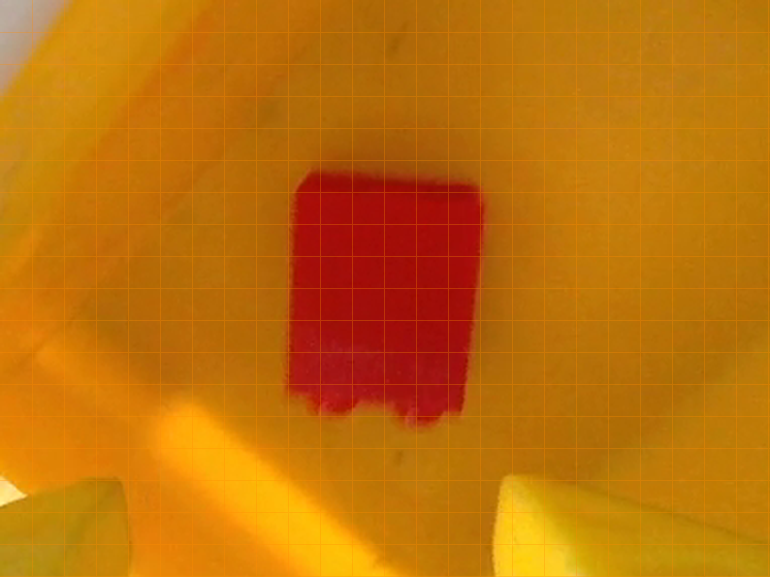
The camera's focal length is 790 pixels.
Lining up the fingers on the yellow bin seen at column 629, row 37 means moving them 55 millimetres to the right and 41 millimetres up.
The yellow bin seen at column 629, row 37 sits 134 millimetres from the camera.
